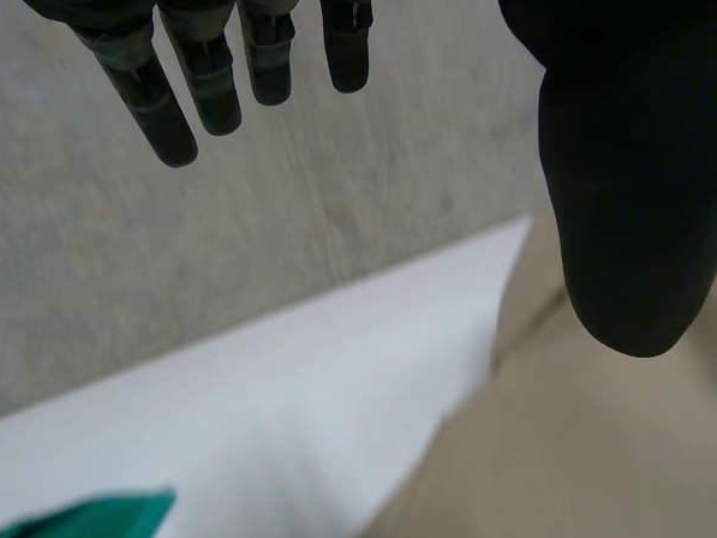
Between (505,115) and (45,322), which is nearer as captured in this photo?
(45,322)

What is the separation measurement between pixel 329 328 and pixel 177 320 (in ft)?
0.703

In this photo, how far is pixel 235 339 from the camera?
24.73 inches

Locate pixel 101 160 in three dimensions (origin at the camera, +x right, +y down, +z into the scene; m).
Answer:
(-0.312, -0.132, 0.571)

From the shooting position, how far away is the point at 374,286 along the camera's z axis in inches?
27.49

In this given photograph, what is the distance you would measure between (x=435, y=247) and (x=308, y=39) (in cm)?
36.7

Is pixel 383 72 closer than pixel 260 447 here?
No

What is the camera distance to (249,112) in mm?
625

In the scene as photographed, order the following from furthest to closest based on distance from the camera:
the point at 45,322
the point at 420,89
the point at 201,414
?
the point at 420,89 > the point at 45,322 > the point at 201,414

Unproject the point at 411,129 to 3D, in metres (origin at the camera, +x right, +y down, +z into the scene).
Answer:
(0.081, -0.215, 0.722)

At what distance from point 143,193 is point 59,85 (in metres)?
0.147

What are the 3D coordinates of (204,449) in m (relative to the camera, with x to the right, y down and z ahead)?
(-0.136, 0.160, 0.416)

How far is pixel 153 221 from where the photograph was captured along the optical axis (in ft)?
1.989

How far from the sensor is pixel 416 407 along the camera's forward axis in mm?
422

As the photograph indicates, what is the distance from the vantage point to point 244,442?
415 millimetres

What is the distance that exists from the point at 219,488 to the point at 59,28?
525 mm

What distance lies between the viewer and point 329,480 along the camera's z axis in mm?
356

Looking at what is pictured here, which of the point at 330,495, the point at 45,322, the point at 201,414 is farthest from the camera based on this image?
the point at 45,322

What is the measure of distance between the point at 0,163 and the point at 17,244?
0.304 feet

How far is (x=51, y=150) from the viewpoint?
55.0 cm

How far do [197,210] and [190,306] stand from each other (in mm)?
132

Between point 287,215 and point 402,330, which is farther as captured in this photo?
point 287,215

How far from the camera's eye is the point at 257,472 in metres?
0.374
